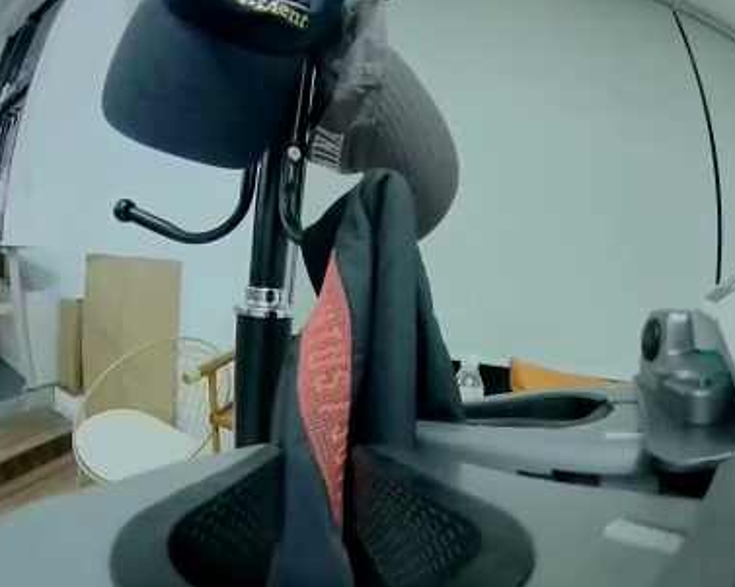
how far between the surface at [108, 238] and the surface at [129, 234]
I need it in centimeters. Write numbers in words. Fifteen centimetres
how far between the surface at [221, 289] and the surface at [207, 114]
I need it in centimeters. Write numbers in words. Eighty-eight centimetres
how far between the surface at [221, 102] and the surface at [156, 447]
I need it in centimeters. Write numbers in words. Ninety-four centimetres
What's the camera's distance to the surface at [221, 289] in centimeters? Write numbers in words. Ninety-two centimetres
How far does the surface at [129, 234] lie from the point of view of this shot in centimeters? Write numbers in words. Ninety-eight centimetres
